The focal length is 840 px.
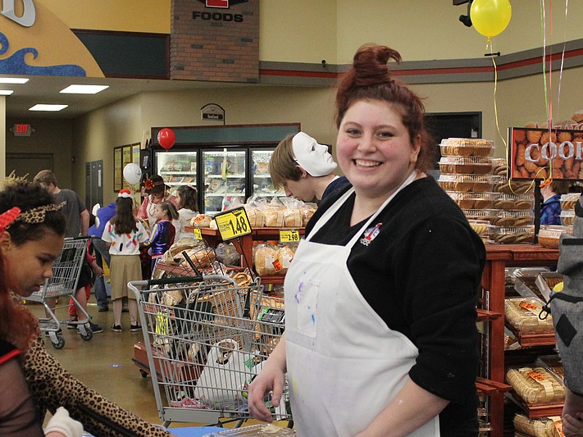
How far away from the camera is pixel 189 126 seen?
14.8 meters

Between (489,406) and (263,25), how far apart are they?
35.9 feet

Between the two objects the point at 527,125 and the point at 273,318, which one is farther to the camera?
the point at 527,125

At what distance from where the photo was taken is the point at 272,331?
3.69 meters

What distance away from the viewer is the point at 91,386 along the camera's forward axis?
687 cm

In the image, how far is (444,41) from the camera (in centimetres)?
1416

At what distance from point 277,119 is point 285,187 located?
11.1m

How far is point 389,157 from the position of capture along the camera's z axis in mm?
2025

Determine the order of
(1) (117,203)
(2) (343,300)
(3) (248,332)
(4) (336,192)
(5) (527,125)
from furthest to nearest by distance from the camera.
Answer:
1. (5) (527,125)
2. (1) (117,203)
3. (3) (248,332)
4. (4) (336,192)
5. (2) (343,300)

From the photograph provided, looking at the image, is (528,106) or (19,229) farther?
(528,106)

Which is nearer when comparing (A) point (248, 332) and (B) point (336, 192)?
(B) point (336, 192)

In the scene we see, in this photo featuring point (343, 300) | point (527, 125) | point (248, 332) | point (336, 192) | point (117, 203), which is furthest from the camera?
point (527, 125)

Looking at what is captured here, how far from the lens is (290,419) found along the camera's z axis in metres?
3.03

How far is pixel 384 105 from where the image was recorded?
2.04 meters

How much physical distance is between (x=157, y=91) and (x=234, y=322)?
11295 mm

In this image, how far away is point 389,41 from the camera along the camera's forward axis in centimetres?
1444

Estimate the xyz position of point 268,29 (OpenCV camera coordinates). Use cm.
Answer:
(-39, -318, 1420)

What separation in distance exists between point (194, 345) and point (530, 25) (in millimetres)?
10933

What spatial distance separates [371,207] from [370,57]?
1.22 feet

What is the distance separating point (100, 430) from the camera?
198 cm

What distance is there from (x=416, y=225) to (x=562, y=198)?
9.70 ft

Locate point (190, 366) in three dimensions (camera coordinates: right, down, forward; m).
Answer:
(-0.44, 0.64, 3.67)

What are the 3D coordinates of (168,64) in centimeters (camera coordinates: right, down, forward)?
(-198, -248, 1359)
